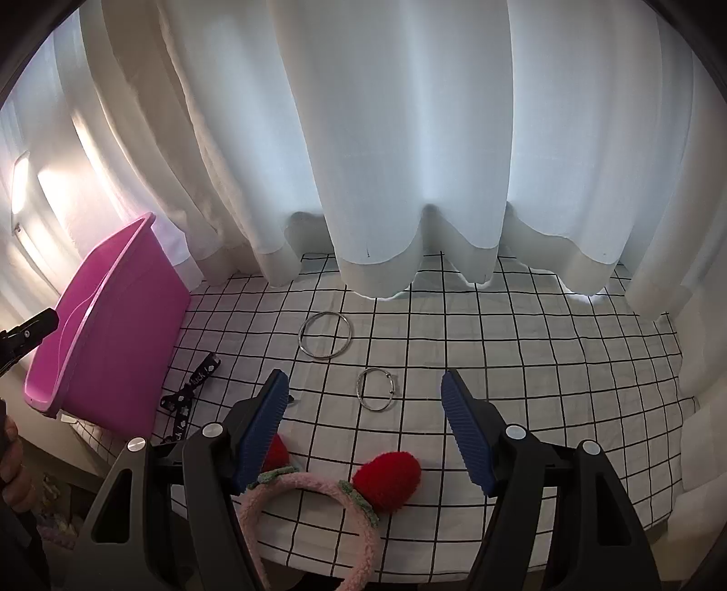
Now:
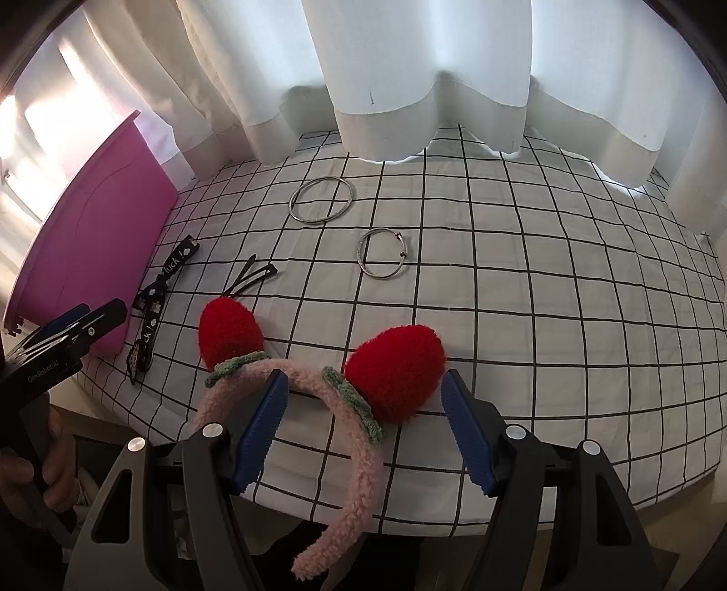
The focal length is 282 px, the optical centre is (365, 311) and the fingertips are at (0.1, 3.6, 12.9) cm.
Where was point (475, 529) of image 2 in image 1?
[446, 577]
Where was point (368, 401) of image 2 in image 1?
[370, 503]
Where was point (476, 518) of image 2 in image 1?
[445, 569]
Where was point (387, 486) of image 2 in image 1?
[383, 551]
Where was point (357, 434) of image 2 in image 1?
[363, 522]
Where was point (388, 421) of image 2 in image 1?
[383, 513]
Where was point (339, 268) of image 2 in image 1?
[343, 401]
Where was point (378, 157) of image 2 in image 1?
[371, 295]
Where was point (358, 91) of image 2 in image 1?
[356, 246]
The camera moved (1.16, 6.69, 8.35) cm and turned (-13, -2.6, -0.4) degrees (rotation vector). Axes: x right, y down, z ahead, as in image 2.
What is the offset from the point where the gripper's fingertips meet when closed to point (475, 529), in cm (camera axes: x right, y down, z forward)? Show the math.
Same point in image 1: (446, 577)
Lens distortion: too large to triangulate
Depth ≈ 12.9 cm
Right of the camera ≈ 7.0 cm
Down from the camera ≈ 13.9 cm
Offset = (right, down, depth) - fingertips = (7.0, 13.9, 12.9) - (0.1, 3.6, 12.9) = (6.9, 10.3, 0.0) cm
Between the fingers? no
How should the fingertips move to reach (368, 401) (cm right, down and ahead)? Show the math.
Same point in image 1: (370, 503)
Lens distortion: too large to triangulate
Depth ≈ 15.9 cm
Right of the camera ≈ 0.2 cm
Down from the camera ≈ 5.3 cm
Offset = (right, down, depth) - fingertips = (0.2, 5.3, 15.9) - (0.1, 3.6, 12.9) = (0.1, 1.7, 3.0) cm
Between the fingers? no
